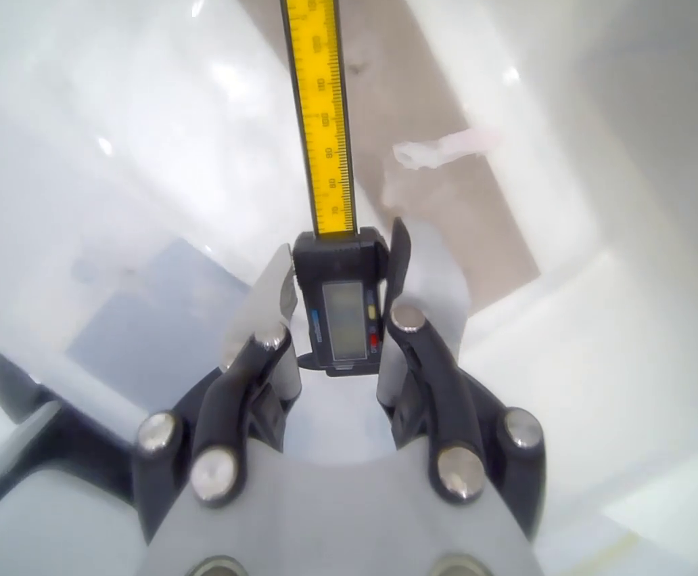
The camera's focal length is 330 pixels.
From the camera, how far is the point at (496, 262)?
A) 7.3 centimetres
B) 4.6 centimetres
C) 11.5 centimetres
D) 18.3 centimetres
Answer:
D
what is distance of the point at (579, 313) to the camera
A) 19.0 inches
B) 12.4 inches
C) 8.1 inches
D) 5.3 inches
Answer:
C
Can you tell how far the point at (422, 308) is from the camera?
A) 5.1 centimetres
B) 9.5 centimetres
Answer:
B
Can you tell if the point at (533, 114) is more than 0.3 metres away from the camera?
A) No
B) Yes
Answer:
A
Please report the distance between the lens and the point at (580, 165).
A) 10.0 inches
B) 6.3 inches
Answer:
B
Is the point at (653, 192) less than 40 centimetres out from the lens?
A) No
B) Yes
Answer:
B
